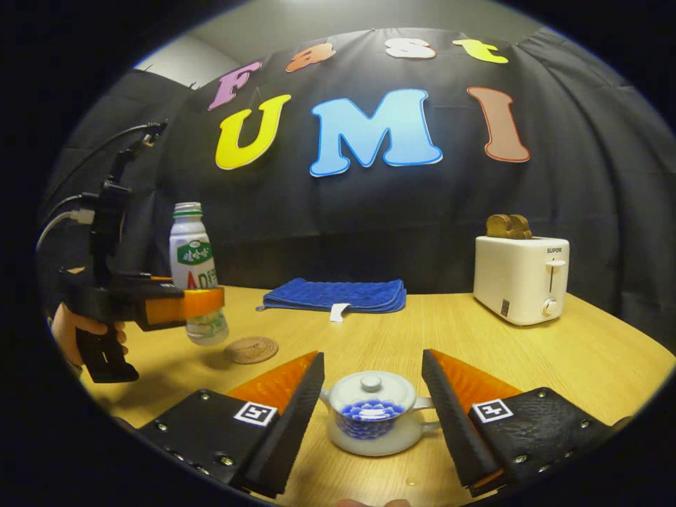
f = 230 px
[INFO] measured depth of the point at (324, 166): 58.3 centimeters
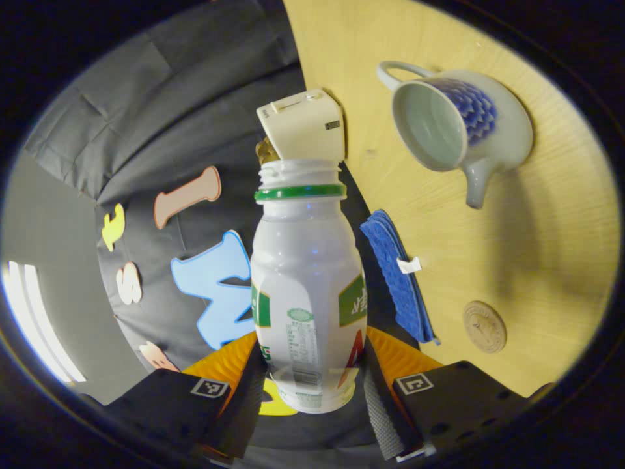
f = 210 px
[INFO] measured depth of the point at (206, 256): 59.3 centimeters
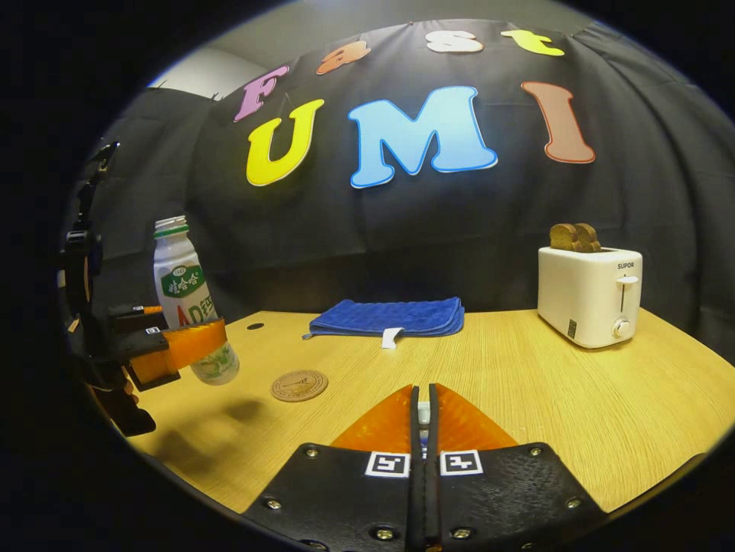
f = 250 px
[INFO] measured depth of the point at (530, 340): 32.7 centimeters
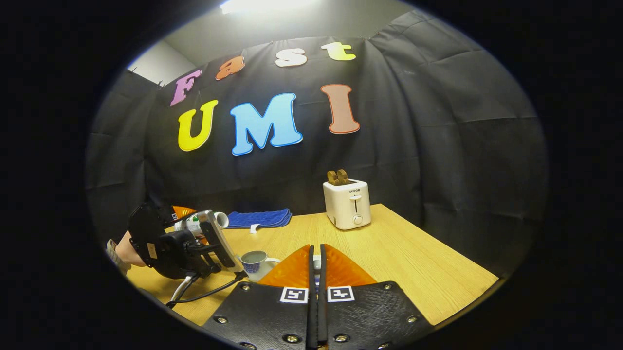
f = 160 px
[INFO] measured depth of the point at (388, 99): 62.3 centimeters
